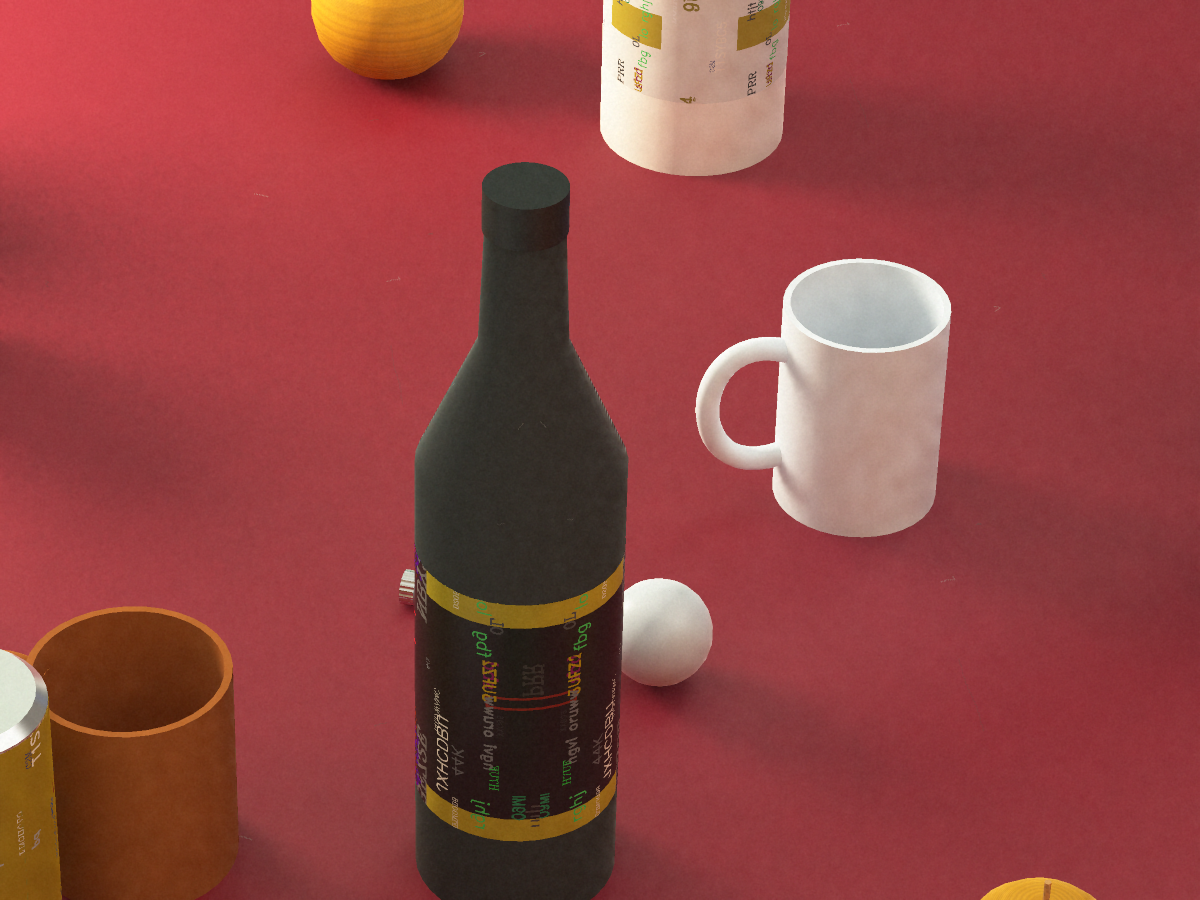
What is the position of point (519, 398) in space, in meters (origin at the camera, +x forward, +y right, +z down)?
(1.470, -0.028, -0.018)

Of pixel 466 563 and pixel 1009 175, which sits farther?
pixel 1009 175

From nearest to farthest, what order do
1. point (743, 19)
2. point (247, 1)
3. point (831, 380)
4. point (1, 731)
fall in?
point (1, 731), point (831, 380), point (743, 19), point (247, 1)

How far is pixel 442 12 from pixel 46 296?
0.844 ft

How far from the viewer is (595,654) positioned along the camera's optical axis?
5.016ft

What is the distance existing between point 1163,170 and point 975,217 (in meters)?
0.103

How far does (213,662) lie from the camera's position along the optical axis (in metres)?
1.591

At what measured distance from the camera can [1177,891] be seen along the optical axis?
161.1 cm

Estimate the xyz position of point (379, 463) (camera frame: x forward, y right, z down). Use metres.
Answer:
(1.821, -0.094, 0.006)

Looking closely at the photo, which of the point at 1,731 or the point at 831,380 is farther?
the point at 831,380

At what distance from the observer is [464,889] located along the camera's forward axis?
1585 mm

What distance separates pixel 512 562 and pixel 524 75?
0.636 meters

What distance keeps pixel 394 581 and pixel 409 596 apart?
23mm

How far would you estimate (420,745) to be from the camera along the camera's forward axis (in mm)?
1570

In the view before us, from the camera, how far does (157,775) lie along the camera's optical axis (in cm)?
155.1

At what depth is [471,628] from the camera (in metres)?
1.511

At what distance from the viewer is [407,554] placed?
1770 millimetres
